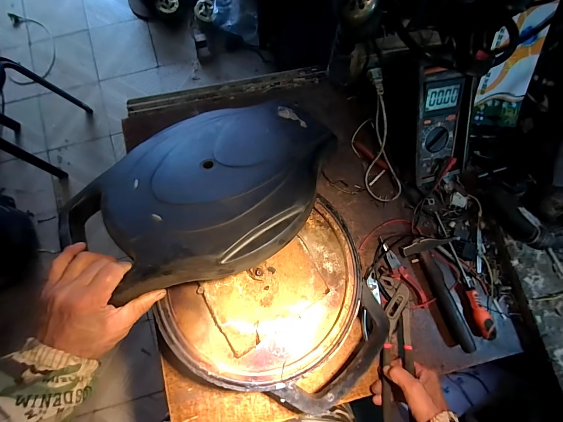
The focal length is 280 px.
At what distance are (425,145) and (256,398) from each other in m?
0.52

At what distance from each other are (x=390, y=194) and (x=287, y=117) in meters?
0.25

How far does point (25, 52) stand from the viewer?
130.1 centimetres

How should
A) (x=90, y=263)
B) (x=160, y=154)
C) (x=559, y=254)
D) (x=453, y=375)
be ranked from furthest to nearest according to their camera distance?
(x=453, y=375), (x=559, y=254), (x=160, y=154), (x=90, y=263)

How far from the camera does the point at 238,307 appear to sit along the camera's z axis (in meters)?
0.40

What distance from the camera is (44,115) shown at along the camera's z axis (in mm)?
1276

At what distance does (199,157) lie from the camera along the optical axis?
0.42m

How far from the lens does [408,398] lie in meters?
0.41

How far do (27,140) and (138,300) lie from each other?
55.04 inches

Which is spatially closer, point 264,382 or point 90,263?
point 90,263

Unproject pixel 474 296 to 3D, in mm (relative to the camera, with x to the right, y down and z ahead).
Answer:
(347, 155, 502)

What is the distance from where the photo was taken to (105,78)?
131.5 centimetres

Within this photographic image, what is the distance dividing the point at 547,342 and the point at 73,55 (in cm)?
194.5

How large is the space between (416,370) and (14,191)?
5.292 ft

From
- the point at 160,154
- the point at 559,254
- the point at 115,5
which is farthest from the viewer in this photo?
the point at 115,5

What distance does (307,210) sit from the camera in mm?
386

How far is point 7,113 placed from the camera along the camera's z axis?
1243mm

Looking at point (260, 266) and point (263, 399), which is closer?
point (260, 266)

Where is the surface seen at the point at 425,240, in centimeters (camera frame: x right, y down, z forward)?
(25.7, 5.3, 49.6)

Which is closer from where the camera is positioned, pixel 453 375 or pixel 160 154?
pixel 160 154

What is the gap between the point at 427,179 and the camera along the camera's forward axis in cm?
49.6

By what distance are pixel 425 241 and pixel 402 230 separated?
0.04m

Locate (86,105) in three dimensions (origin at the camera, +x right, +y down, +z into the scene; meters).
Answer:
(-0.854, -0.460, 1.221)
